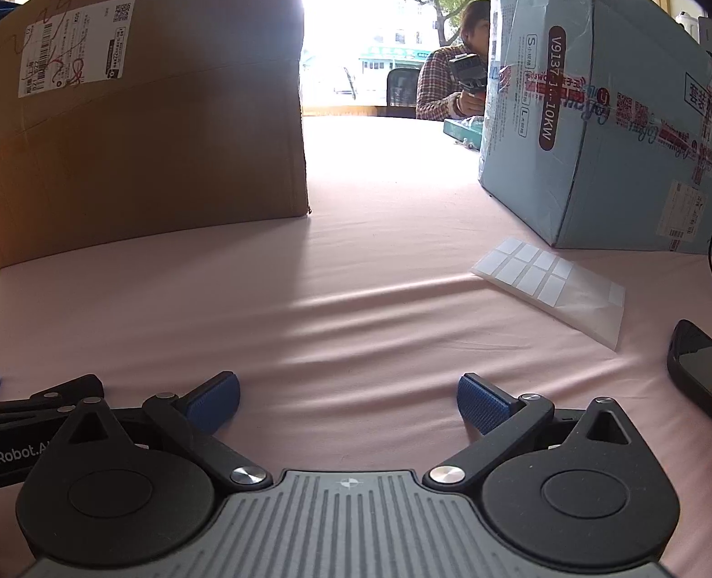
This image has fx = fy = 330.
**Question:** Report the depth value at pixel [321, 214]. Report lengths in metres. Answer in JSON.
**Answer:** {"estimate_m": 0.333}

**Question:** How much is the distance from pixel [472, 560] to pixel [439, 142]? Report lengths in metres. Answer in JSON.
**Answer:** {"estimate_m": 0.709}

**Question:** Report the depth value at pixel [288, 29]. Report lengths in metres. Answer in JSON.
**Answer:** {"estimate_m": 0.214}

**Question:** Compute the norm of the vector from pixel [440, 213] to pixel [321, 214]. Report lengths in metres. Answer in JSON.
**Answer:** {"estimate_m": 0.122}

